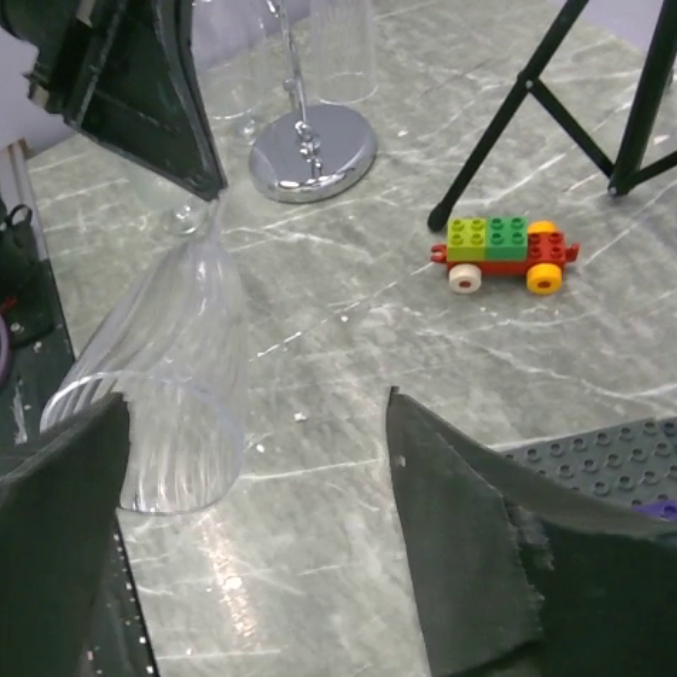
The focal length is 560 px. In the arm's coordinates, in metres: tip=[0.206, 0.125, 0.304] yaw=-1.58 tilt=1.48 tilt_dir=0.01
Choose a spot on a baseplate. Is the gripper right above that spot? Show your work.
Baseplate: at (627, 462)
Going straight down, the gripper lands at: (373, 601)
Error right in the image ≈ 0.180 m
Error up in the image ≈ 0.077 m
Image right, in the arm's axes = (cos(yaw), sin(yaw)) = (cos(-1.58), sin(-1.58)) = (-0.009, -1.000)
Image up, in the arm's axes = (-sin(yaw), cos(yaw)) = (1.000, -0.009)
Move = error right × image right + error up × image up = 0.180 × (-0.009, -1.000) + 0.077 × (1.000, -0.009) = (0.075, -0.181) m
New position = tip + move = (0.206, 0.125) + (0.075, -0.181) = (0.281, -0.056) m
Length of the move = √(0.075² + (-0.181)²) = 0.196 m
Lined up (within 0.02 m)? 0.196 ≥ 0.02, so no
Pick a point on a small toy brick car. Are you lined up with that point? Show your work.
Small toy brick car: at (498, 248)
Going straight down, the gripper lands at: (373, 601)
Error right in the image ≈ 0.132 m
Error up in the image ≈ 0.256 m
Image right, in the arm's axes = (cos(yaw), sin(yaw)) = (cos(-1.58), sin(-1.58)) = (-0.009, -1.000)
Image up, in the arm's axes = (-sin(yaw), cos(yaw)) = (1.000, -0.009)
Move = error right × image right + error up × image up = 0.132 × (-0.009, -1.000) + 0.256 × (1.000, -0.009) = (0.255, -0.134) m
New position = tip + move = (0.206, 0.125) + (0.255, -0.134) = (0.461, -0.009) m
Length of the move = √(0.255² + (-0.134)²) = 0.288 m
Lined up (within 0.02 m)? 0.288 ≥ 0.02, so no
